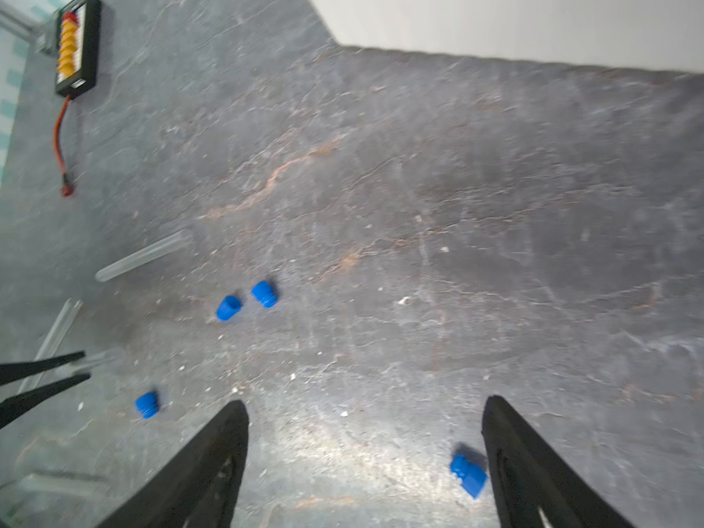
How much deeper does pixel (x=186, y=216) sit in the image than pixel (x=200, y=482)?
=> About 26.6 centimeters further away.
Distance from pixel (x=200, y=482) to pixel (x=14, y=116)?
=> Estimated: 82.8 centimeters.
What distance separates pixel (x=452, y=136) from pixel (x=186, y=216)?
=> 28.7 centimeters or so.
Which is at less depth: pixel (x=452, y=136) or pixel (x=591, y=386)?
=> pixel (x=591, y=386)
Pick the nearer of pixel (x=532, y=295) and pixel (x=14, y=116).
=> Pixel (x=532, y=295) is in front.
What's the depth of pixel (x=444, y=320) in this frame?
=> The camera is 21.3 centimeters from pixel (x=444, y=320).
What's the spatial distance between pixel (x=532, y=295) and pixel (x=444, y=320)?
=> Around 5.9 centimeters, point to point.
